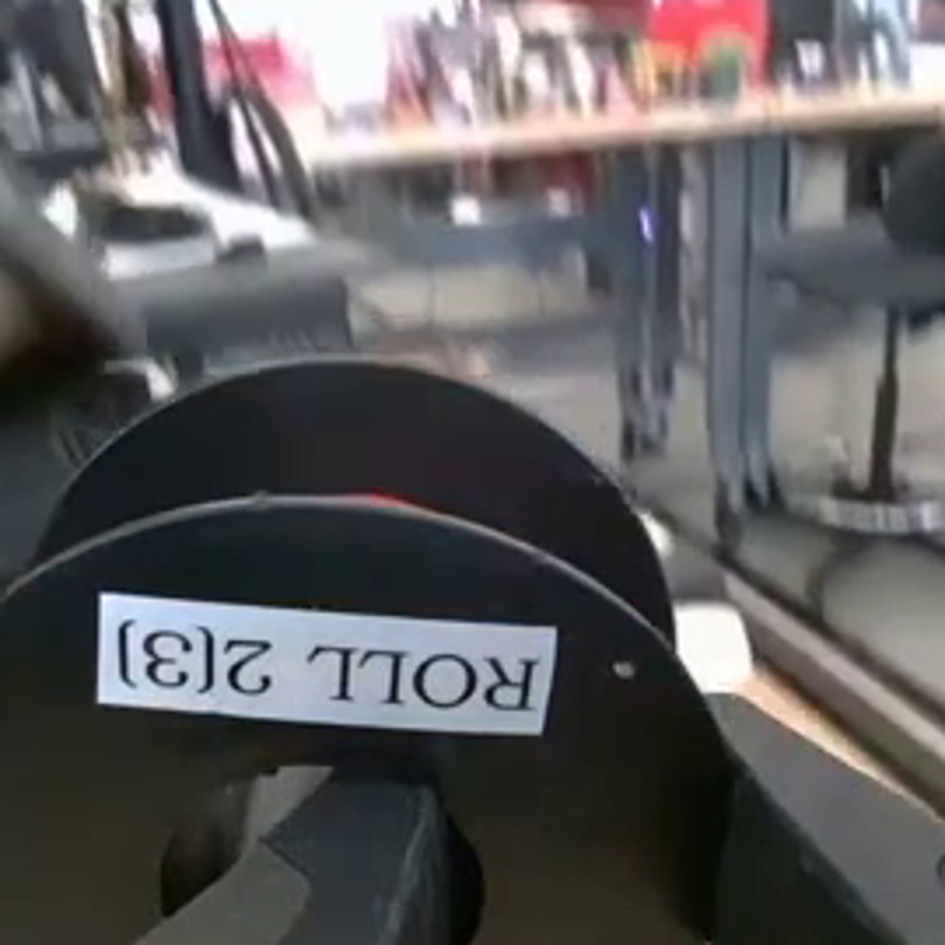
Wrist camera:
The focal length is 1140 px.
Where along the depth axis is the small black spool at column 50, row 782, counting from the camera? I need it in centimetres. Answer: 9 centimeters
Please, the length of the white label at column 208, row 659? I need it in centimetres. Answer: 3 centimeters
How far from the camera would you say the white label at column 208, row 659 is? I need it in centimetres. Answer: 9 centimeters
